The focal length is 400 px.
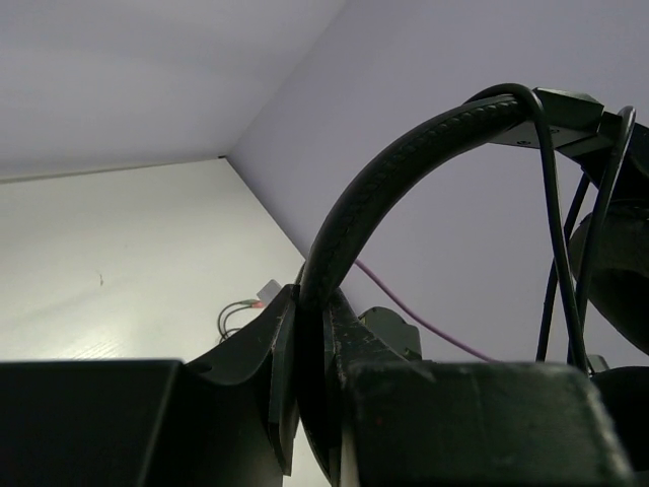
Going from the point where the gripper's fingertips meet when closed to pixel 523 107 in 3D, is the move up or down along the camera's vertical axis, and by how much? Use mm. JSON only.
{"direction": "up", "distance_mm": 58}

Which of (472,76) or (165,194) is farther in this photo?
(165,194)

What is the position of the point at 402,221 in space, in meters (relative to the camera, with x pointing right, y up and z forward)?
(0.157, 0.058, 0.837)

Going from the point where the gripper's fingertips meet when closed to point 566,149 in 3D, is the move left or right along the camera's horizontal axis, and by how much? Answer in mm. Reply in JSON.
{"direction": "right", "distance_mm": 88}

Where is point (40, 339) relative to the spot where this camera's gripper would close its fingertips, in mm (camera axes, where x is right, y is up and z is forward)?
(-342, -93, 326)

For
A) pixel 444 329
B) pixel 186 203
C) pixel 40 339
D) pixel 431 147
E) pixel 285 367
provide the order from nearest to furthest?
pixel 285 367 → pixel 431 147 → pixel 40 339 → pixel 186 203 → pixel 444 329

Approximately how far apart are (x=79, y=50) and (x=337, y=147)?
1.631 ft

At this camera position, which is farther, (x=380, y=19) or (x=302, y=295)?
(x=380, y=19)

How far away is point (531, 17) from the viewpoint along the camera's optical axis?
0.64 meters

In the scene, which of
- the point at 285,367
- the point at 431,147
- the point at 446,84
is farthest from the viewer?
the point at 446,84

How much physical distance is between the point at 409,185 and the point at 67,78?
1.876ft

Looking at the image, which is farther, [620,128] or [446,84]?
[446,84]

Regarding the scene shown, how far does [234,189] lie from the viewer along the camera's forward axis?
933mm

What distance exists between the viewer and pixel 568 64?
63.9 cm

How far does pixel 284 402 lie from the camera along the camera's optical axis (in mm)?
83

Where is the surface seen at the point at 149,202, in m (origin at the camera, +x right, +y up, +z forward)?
(-0.328, 0.086, 0.728)

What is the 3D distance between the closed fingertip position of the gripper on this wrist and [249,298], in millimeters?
627

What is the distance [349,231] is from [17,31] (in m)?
0.51

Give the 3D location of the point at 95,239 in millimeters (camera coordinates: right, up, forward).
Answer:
(-357, 14, 607)

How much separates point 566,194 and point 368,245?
0.39 meters

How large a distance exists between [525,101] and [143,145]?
2.471ft

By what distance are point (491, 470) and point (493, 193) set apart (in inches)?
30.77

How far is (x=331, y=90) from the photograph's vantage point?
0.83 m

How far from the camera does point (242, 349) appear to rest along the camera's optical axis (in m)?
0.09

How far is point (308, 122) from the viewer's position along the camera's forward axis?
2.863 ft

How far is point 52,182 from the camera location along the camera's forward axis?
61.7 centimetres

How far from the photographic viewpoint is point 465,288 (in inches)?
32.01
